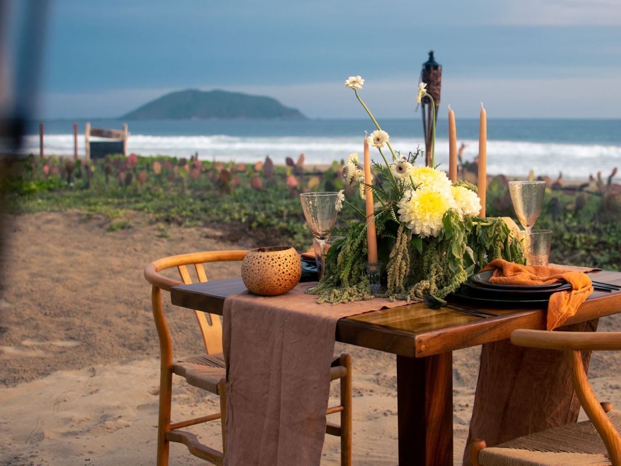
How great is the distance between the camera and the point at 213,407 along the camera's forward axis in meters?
3.46

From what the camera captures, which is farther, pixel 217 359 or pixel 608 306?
pixel 217 359

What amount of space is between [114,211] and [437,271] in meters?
6.61

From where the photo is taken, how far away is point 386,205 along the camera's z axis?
1.95 metres

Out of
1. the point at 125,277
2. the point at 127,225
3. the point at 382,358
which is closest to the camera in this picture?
the point at 382,358

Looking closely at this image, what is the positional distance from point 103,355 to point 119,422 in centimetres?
103

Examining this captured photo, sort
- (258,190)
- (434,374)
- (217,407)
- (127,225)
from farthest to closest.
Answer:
(258,190)
(127,225)
(217,407)
(434,374)

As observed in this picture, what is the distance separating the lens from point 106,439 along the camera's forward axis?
10.1ft

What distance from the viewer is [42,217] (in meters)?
7.87

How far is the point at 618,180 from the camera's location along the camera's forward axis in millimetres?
15594

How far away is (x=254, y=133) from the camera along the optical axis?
47.9m

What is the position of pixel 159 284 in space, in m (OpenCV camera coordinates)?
(-0.52, 0.18, 2.41)

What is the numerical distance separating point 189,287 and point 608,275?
131 cm

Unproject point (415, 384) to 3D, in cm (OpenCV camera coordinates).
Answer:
(31, 44, 203)

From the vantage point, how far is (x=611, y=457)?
1629mm

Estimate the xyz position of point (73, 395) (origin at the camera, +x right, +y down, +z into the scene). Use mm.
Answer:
(-1214, 831, 3559)

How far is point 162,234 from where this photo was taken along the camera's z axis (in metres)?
6.97

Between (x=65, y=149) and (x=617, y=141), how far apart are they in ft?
80.9

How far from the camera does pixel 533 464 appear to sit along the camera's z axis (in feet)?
5.38

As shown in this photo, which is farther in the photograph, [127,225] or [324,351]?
[127,225]

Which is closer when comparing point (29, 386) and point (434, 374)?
point (434, 374)

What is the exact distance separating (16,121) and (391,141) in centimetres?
3498

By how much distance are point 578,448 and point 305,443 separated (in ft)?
2.27
